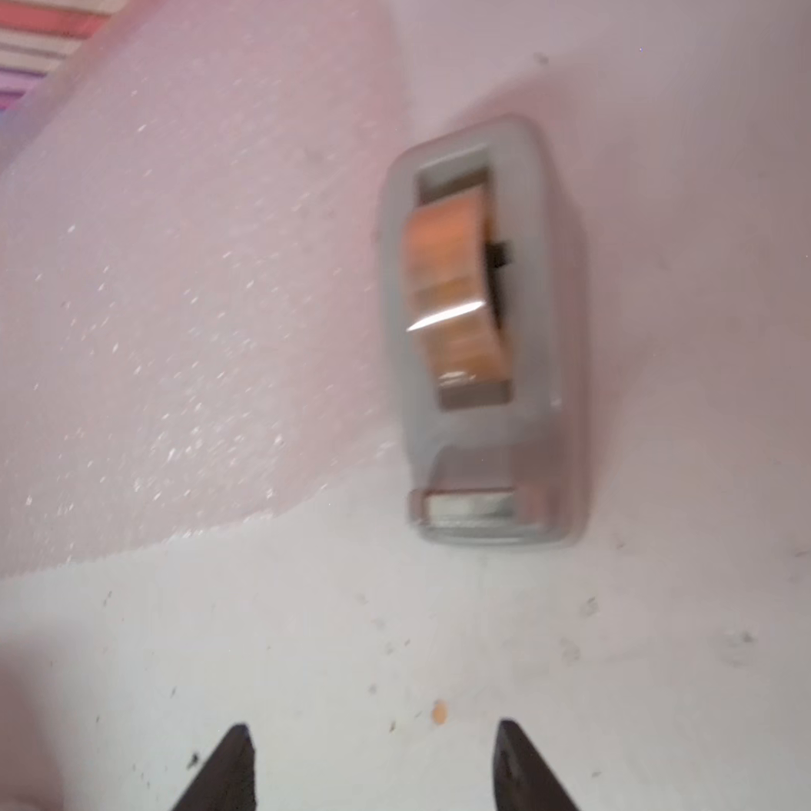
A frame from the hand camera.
Based on this photo, does the tape dispenser @ (478, 332) appear right of the end effector?
Options: Yes | No
Yes
fingertips short of the tape dispenser @ (478, 332) after moving the gripper 110mm forward?
Options: Yes | No
No
